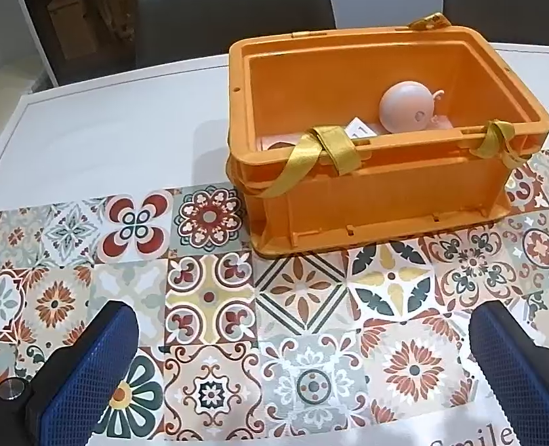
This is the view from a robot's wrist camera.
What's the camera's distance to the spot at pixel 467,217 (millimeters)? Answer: 402 mm
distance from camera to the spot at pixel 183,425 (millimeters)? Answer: 323 mm
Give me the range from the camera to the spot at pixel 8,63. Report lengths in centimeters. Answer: 130.7 cm
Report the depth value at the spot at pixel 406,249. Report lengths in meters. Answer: 0.407 m
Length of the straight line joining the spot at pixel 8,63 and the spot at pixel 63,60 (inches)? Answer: 17.7 in
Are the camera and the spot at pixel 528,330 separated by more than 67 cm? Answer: no
